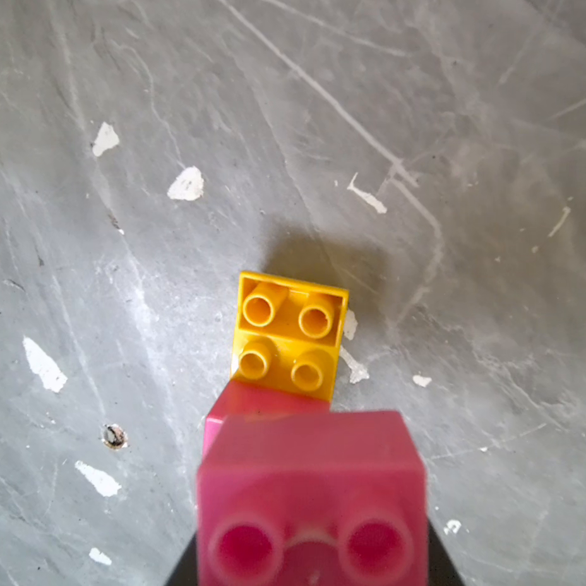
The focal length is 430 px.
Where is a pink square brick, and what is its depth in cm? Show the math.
Position in the image: (312, 513)
Edges: (197, 529), (427, 529)
Span in pixels = 427 − 197 = 230 px
Physical span ≈ 3.3 cm
Depth = focal length × physical span ÷ span in pixels = 430 × 3.3 ÷ 230 = 6.2 cm
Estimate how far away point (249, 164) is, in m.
0.136
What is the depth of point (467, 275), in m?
0.134
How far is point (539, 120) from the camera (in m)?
0.122
